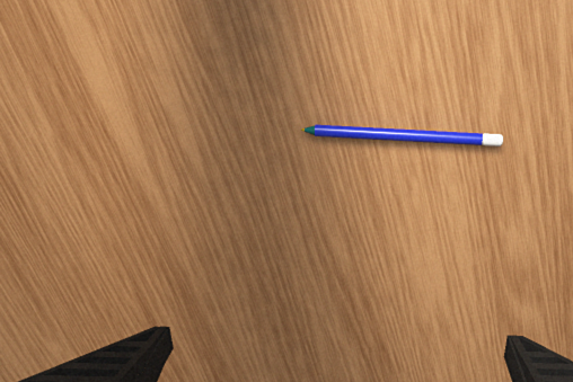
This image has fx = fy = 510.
move to the spot at pixel (50, 45) in tool frame (inches; positive means right and up and forward) = (-7.6, 2.5, 8.2)
offset from gripper axis to the pen (inches; count right and up as positive) = (1.2, 0.4)
wrist-cam gripper alignment to the spot at pixel (313, 23) (inches; use signs: + is right and up) = (-1.1, 3.0)
the spot at pixel (8, 21) distance from fingertips (inches) = 12.2
the pen offset from the fingertips along pointing direction (inches) = 7.5
jaw tips to the spot at pixel (313, 23) forward along the gripper's axis (inches) = 7.9
